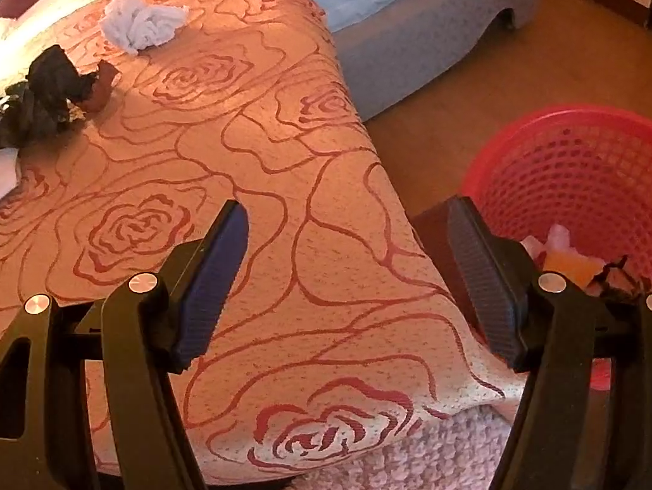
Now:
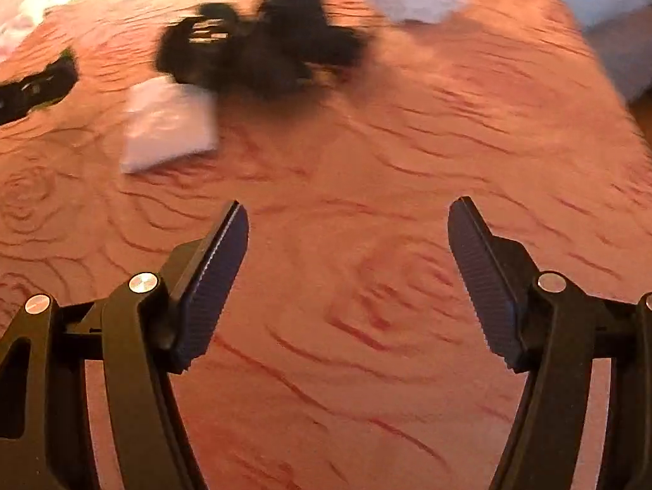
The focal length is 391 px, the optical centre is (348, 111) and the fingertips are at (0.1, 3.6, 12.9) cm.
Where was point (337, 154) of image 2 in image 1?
[83, 164]
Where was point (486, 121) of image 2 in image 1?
[182, 106]
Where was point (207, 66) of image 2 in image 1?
[5, 132]
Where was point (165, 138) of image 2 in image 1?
out of view
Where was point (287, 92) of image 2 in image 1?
[55, 133]
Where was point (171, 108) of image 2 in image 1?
out of view
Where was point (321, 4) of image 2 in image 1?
[71, 61]
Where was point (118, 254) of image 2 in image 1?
out of view
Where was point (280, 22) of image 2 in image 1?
[37, 85]
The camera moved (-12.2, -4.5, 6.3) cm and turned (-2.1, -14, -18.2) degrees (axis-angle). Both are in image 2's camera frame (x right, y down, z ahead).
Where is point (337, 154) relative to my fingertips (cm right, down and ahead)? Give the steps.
In image 1: (83, 164)
Lens distortion: too large to triangulate
Depth: about 20.3 cm
Right of the camera = (x - centre x) * depth / focal length = (337 - 348) * 20.3 / 391 = -0.6 cm
Down from the camera = (y - centre y) * depth / focal length = (154 - 111) * 20.3 / 391 = 2.2 cm
Offset = (right, down, depth) - fingertips = (-0.6, 2.2, 20.3) - (0.1, 3.6, 12.9) = (-0.7, -1.4, 7.4) cm
Is that point where the fingertips would close? no
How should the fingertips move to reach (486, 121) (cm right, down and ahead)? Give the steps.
In image 1: (182, 106)
Lens distortion: too large to triangulate
Depth: about 21.3 cm
Right of the camera: about 7.9 cm
Down from the camera: about 0.6 cm
Offset = (right, down, depth) - fingertips = (7.9, 0.6, 21.3) - (0.1, 3.6, 12.9) = (7.8, -3.0, 8.4) cm
Is that point where the fingertips would close? no
